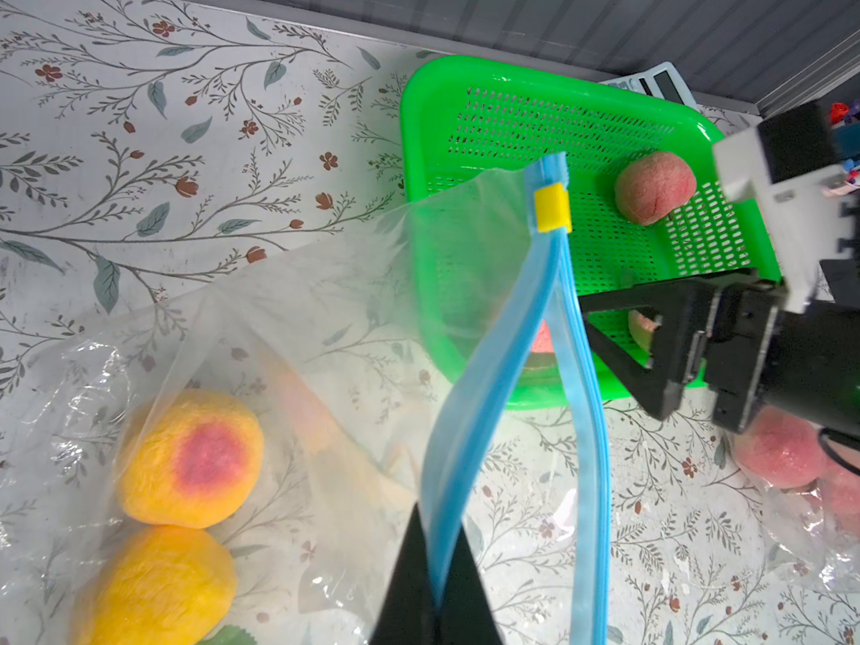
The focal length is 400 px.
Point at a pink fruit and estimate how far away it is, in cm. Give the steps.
Pixel: (656, 181)
Endpoints: (637, 160), (669, 212)
Apparent span = √((669 − 637)² + (212 − 160)²) = 61 px
Real span ≈ 6.1 cm
Depth = focal length × real span ÷ apparent span = 400 × 6.1 ÷ 61 = 40.0 cm
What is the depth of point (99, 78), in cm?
32.0
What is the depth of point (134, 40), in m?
0.338
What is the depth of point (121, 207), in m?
0.299
